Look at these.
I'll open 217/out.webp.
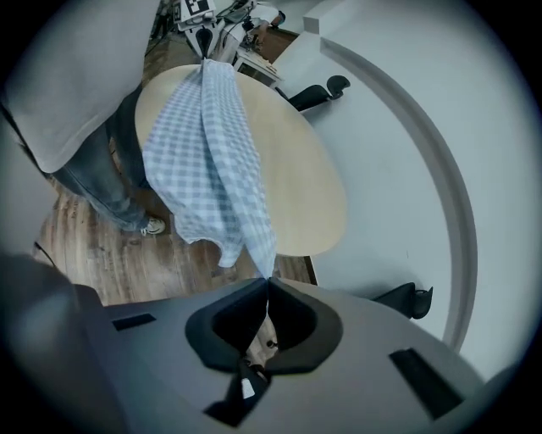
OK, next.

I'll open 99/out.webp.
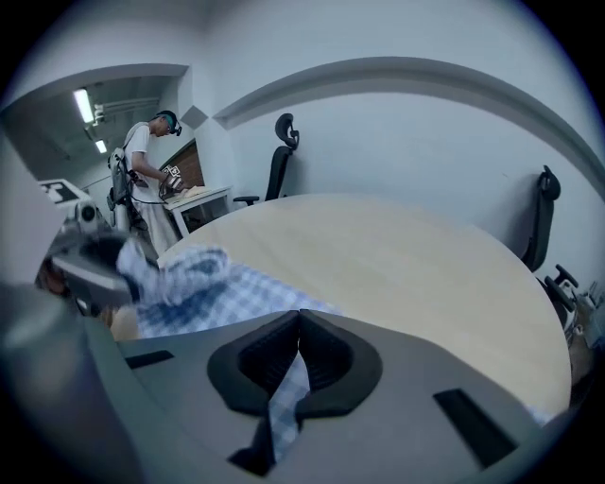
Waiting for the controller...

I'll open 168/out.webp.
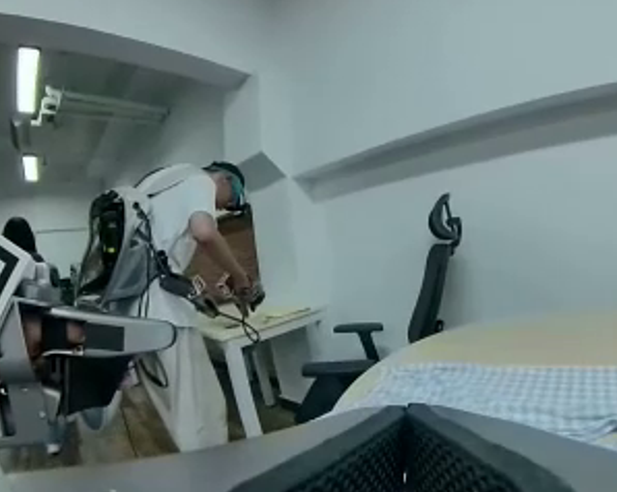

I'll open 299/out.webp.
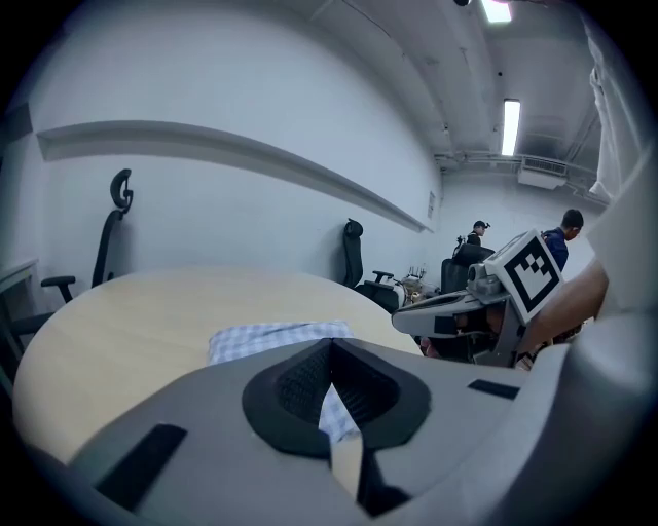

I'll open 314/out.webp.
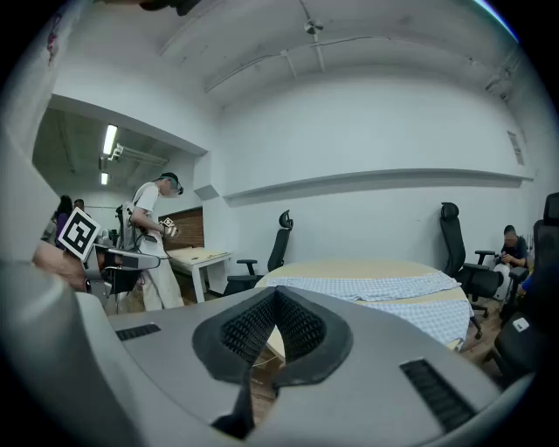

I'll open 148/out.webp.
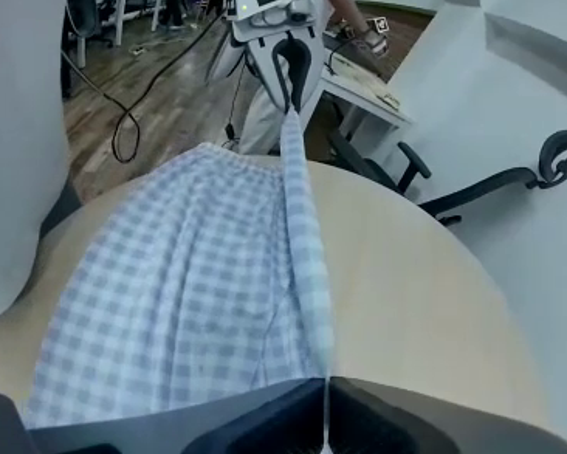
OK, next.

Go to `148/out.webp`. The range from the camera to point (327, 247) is 32.9 centimetres.
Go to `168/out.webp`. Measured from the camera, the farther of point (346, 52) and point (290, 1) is point (290, 1).
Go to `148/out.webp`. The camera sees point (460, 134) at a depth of 97.1 centimetres.
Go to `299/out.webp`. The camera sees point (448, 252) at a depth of 308.0 centimetres.
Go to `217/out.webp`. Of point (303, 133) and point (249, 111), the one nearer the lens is point (249, 111).
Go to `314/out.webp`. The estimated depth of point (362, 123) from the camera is 105.7 centimetres.
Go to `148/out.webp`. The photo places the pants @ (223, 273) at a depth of 23.9 centimetres.
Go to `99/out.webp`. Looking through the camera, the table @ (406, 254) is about 23.2 centimetres away.
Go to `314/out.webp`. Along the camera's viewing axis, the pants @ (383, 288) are 43.3 centimetres out.
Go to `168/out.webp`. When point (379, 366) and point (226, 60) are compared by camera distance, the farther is point (226, 60).
